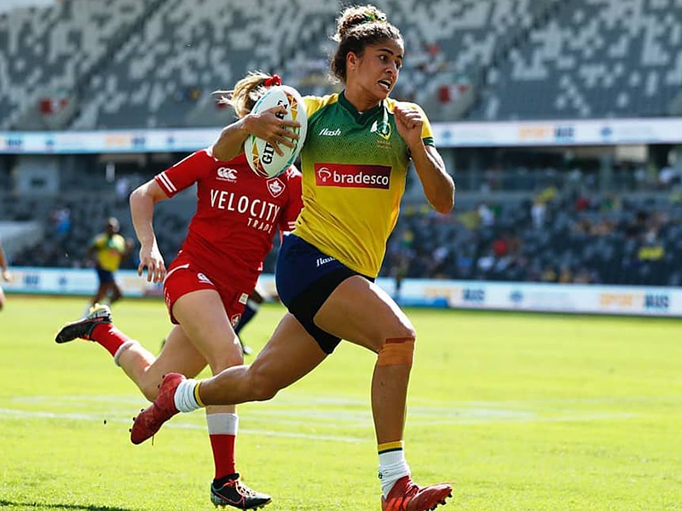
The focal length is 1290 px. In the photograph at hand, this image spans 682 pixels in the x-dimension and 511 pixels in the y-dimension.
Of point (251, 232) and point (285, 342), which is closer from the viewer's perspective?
point (285, 342)

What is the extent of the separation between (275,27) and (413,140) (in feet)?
167

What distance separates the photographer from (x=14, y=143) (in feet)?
187

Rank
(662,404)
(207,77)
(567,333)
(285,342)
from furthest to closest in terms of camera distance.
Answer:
(207,77) → (567,333) → (662,404) → (285,342)

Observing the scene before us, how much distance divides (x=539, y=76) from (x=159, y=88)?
17.2 metres

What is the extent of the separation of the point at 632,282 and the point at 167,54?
25157 millimetres

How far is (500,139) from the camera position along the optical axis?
47108mm

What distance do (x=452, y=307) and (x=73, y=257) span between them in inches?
687

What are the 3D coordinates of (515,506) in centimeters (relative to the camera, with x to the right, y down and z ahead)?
(96, 138, 712)

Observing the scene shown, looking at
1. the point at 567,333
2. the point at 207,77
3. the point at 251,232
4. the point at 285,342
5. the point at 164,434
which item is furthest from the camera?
the point at 207,77

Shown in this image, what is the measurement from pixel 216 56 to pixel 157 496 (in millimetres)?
50271

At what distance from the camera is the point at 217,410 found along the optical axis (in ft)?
23.9

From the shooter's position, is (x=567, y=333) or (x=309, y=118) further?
(x=567, y=333)

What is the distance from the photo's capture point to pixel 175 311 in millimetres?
7582

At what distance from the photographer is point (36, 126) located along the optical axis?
5766 centimetres

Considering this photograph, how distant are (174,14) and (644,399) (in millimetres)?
46470

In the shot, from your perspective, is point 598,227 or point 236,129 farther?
point 598,227

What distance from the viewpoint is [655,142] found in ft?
146

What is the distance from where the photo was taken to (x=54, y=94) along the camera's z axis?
5830 centimetres

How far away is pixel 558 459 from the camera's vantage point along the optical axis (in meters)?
9.30

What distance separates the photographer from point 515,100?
159 feet

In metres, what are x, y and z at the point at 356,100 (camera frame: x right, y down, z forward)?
(0.08, -0.76, 6.31)

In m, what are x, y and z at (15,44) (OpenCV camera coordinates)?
(-15.27, -9.91, 60.12)
